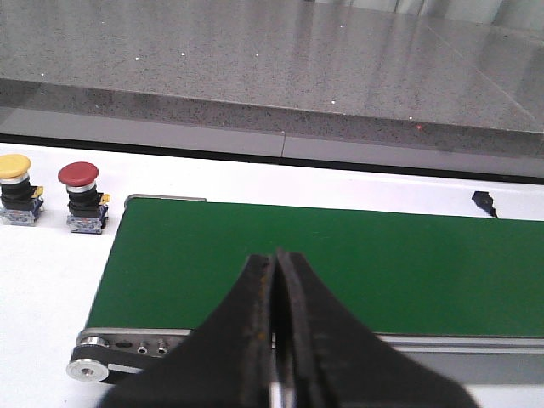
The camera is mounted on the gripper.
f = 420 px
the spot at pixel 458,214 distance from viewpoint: 59 cm
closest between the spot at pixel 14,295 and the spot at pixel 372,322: the spot at pixel 372,322
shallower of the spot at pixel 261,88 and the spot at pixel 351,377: the spot at pixel 351,377
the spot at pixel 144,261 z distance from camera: 36 cm
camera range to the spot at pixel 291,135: 60 cm
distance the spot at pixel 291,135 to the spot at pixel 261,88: 8 cm
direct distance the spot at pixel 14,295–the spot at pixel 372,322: 33 cm
